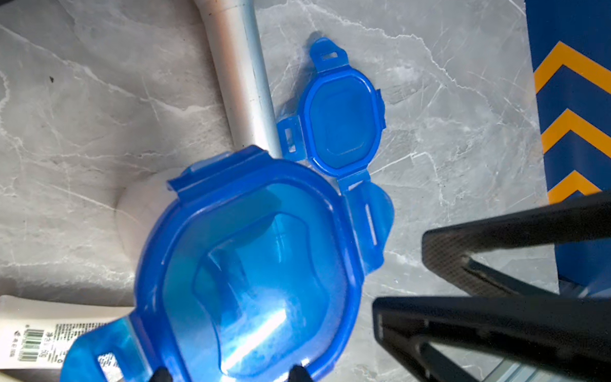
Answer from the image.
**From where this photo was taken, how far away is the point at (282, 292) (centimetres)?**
About 11.7cm.

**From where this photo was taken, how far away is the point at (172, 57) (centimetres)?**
About 22.7cm.

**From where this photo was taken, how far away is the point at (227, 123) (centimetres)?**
About 25.6cm.

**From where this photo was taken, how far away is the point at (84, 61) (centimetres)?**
About 19.5cm.

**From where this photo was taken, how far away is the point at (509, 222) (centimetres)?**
About 13.0cm.

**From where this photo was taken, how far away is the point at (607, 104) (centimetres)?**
About 51.7cm.

